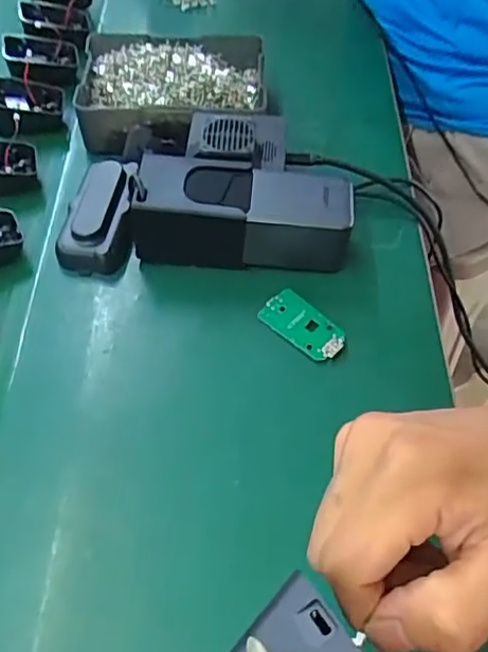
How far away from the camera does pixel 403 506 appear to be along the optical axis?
0.19 meters

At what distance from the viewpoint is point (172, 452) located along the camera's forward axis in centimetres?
38.1

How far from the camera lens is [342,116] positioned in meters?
0.61

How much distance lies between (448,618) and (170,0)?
2.413 ft

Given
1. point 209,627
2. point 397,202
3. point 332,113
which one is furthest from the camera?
point 332,113

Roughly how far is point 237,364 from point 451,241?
0.46 metres

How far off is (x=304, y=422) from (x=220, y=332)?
0.09 metres

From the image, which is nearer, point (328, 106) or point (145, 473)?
point (145, 473)

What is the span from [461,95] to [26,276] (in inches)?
19.73

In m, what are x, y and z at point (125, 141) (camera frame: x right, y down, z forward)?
(-0.102, -0.158, 0.539)

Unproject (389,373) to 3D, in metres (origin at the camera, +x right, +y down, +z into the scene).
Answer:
(0.099, 0.033, 0.422)

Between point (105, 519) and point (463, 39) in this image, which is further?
point (463, 39)

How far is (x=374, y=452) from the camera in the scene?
20.9cm

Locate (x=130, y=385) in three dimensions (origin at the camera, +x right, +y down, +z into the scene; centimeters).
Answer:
(-7.6, 4.1, 40.8)

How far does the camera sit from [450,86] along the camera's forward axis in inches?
27.08

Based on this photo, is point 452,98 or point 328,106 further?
point 452,98

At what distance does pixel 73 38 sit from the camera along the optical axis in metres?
0.64

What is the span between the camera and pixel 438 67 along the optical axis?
68.4 cm

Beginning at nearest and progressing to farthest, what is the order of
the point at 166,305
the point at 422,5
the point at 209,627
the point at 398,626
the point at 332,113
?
the point at 398,626 < the point at 209,627 < the point at 166,305 < the point at 332,113 < the point at 422,5

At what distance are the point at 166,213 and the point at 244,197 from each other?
0.210 feet

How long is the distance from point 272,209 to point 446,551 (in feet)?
0.93

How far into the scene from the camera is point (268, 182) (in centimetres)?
45.6

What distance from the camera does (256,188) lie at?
1.473 feet
